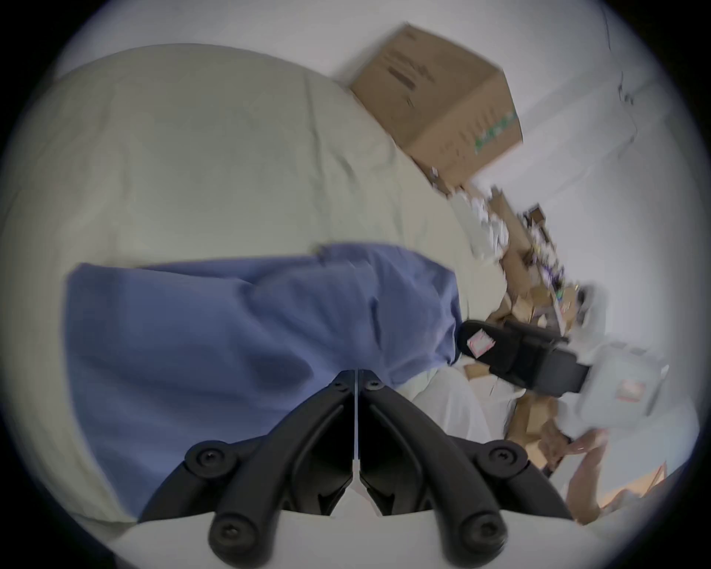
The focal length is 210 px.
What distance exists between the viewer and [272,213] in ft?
0.64

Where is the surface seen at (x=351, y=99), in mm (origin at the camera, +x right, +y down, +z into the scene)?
(-17, -737, 623)

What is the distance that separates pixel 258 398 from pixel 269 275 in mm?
95

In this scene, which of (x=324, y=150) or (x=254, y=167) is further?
(x=324, y=150)

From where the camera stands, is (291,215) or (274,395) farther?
(291,215)

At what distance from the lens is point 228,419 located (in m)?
0.10

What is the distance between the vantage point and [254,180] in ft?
0.64

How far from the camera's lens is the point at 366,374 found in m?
0.09

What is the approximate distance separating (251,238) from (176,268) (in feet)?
0.23

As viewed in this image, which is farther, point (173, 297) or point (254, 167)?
point (254, 167)

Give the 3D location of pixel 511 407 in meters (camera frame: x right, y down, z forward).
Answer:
(1.613, 1.263, 1.551)

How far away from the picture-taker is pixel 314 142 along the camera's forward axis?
30.0cm

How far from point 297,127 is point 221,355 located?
0.36 metres

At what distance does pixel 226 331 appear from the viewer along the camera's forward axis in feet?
0.41

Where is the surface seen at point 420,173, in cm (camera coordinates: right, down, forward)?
(21.4, -37.1, 61.9)

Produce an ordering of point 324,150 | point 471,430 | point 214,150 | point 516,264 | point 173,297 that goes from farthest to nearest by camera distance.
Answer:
1. point 516,264
2. point 324,150
3. point 471,430
4. point 214,150
5. point 173,297

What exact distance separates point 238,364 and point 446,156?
93.7 cm

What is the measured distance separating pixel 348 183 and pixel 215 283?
24.7cm

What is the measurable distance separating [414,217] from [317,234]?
0.854ft

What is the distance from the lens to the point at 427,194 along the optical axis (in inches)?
21.64

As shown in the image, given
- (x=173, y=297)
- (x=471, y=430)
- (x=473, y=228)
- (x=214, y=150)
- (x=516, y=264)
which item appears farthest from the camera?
(x=516, y=264)

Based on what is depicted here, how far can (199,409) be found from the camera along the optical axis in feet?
0.31

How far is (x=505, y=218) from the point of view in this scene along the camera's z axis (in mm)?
1282
